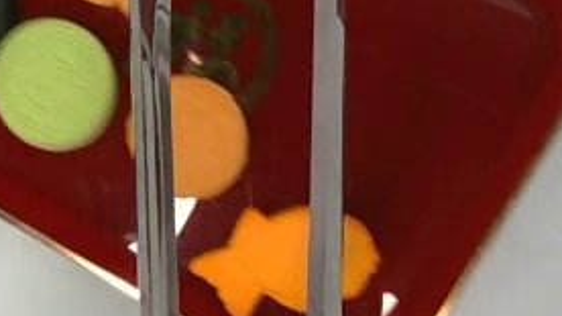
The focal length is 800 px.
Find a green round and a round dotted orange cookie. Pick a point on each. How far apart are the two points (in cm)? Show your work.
Green round: at (53, 82), depth: about 27.7 cm
Round dotted orange cookie: at (210, 135), depth: about 27.6 cm
Difference across the image: about 5.8 cm
Depth difference = 27.7 - 27.6 = 0.1 cm
Distance = sqrt(difference across the image^2 + depth difference^2) = sqrt(5.8^2 + 0.1^2) = 5.8 cm
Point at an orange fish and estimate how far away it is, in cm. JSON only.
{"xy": [261, 266], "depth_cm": 27.5}
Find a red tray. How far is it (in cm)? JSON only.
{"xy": [473, 21], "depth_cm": 27.2}
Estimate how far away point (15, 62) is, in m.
0.28
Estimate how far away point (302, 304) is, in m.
0.27
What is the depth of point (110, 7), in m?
0.28
